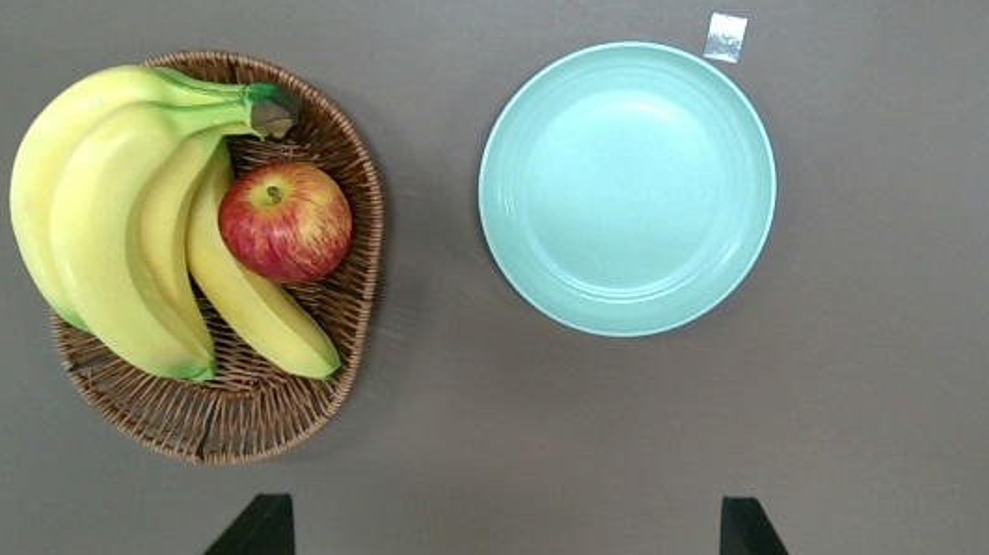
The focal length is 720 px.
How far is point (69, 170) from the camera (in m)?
0.365
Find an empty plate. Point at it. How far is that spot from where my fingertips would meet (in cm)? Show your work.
Where the fingertips would meet: pixel (510, 512), depth ≈ 16.4 cm
Empty plate: pixel (628, 187), depth ≈ 49.9 cm
Forward = object depth - fingertip depth = 49.9 - 16.4 = 33.5 cm
Right of the fingertips ≈ 6.1 cm
Down from the fingertips ≈ -9.8 cm
Straight-line distance = sqrt(forward^2 + right^2 + down^2) = sqrt(33.5^2 + 6.1^2 + (-9.8)^2) = 35.4 cm
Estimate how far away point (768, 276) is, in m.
0.521
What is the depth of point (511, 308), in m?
0.519
